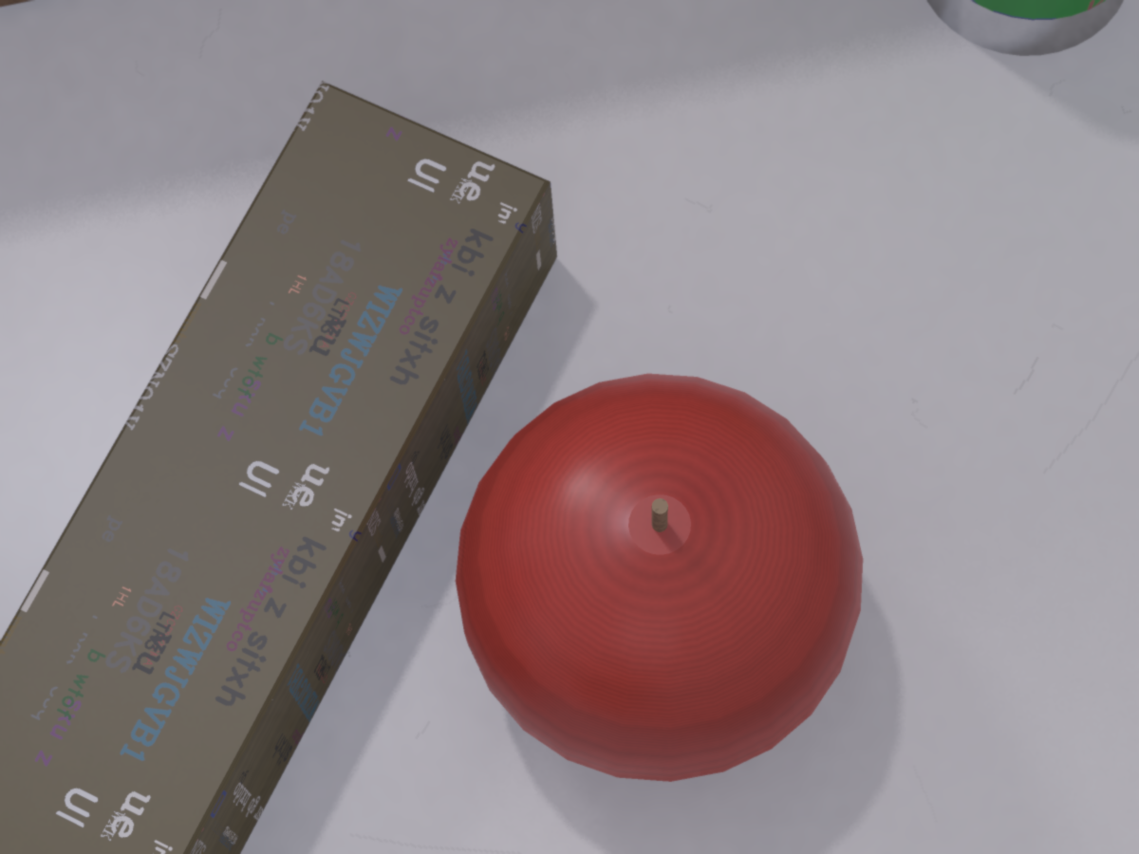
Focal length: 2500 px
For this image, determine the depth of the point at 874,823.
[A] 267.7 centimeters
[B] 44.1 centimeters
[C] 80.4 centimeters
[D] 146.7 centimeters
[B]
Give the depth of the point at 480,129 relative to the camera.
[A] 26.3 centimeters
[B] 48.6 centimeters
[B]
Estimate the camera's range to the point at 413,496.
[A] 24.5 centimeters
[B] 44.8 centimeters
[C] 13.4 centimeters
[B]
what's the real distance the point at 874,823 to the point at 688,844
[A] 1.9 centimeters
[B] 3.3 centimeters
[B]
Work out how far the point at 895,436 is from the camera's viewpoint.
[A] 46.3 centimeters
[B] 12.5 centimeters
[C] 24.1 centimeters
[A]
